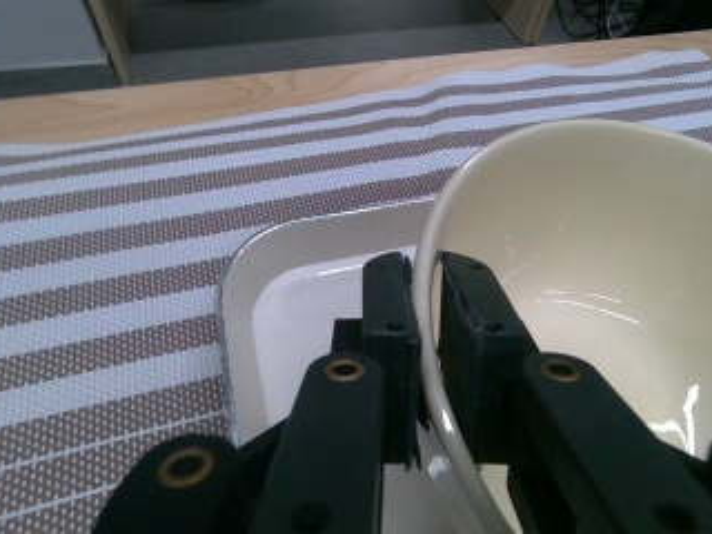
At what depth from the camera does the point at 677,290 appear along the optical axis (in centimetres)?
14.9

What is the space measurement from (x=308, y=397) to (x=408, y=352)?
0.02 meters

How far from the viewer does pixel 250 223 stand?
18.8 cm

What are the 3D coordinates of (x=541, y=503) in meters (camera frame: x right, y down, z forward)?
(0.026, 0.033, 0.065)

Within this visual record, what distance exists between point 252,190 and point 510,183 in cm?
10.8

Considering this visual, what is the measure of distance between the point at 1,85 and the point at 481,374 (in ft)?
4.59

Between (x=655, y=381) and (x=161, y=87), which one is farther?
(x=161, y=87)

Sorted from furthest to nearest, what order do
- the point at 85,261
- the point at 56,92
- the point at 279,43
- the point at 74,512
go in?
the point at 279,43, the point at 56,92, the point at 85,261, the point at 74,512

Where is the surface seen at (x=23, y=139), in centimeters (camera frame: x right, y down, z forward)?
(-16.1, -6.2, 23.8)

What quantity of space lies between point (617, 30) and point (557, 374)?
176.6cm

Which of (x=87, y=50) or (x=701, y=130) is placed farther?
(x=87, y=50)

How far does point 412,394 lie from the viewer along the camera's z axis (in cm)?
7.7

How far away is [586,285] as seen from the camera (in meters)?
0.16

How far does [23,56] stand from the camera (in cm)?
110.0

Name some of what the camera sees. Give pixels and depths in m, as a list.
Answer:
- cream bowl [666, 334]: 0.154 m

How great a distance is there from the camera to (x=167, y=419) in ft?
0.47

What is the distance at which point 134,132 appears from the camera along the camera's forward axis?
244 millimetres

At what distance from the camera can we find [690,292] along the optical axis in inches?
5.76
